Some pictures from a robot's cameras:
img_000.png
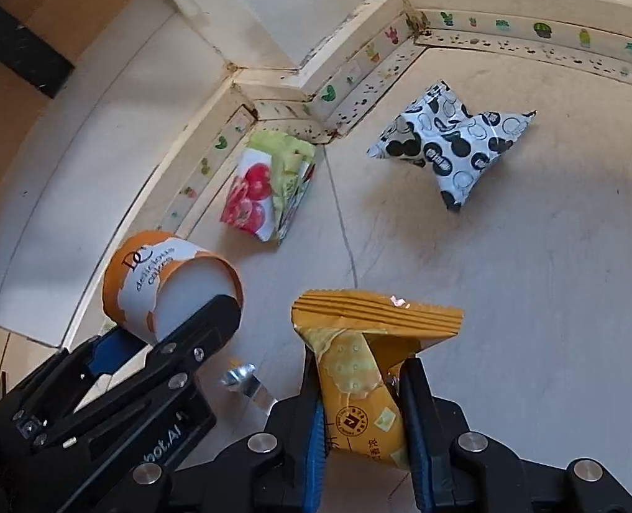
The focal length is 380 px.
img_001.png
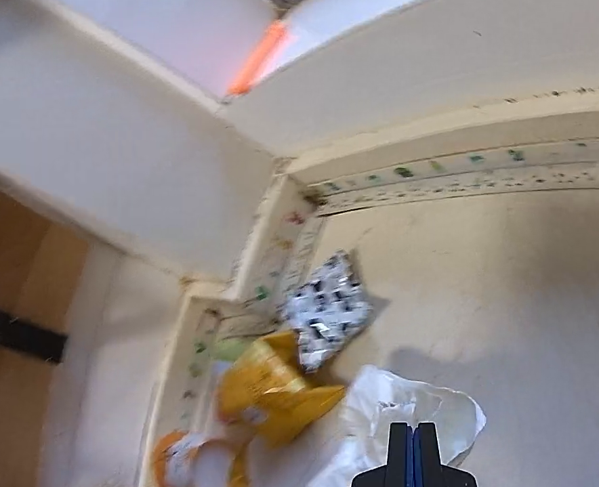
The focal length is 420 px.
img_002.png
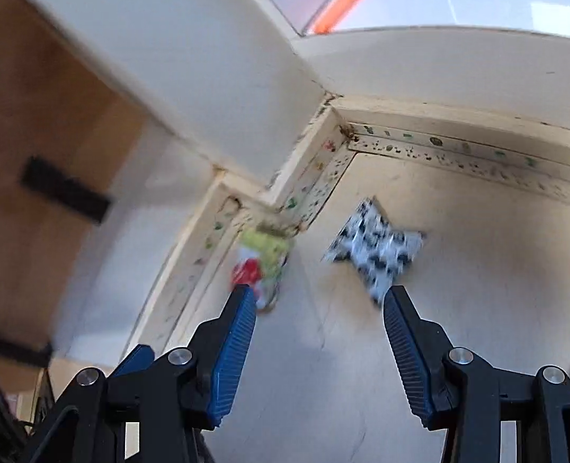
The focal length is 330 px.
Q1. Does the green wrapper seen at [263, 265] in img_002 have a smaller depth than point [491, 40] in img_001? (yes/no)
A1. no

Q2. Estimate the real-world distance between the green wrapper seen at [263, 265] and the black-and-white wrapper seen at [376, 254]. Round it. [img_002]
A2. roughly 10 centimetres

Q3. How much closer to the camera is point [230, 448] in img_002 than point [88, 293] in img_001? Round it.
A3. 7 centimetres

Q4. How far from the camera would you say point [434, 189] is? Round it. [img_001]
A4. roughly 27 centimetres

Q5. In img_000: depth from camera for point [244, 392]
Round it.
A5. roughly 18 centimetres

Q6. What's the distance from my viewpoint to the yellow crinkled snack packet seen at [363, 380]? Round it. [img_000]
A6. roughly 9 centimetres

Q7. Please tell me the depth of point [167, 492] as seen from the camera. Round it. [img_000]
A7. roughly 6 centimetres

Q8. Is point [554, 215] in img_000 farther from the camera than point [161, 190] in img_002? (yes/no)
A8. no

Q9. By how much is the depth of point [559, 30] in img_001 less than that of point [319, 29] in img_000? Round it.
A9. 5 centimetres

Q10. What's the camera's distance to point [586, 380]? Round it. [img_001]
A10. roughly 15 centimetres

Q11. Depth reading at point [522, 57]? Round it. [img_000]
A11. roughly 18 centimetres

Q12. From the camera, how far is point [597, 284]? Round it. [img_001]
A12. roughly 17 centimetres

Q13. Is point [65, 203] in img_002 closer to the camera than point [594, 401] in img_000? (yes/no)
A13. no

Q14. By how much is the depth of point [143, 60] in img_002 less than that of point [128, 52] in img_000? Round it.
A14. 5 centimetres

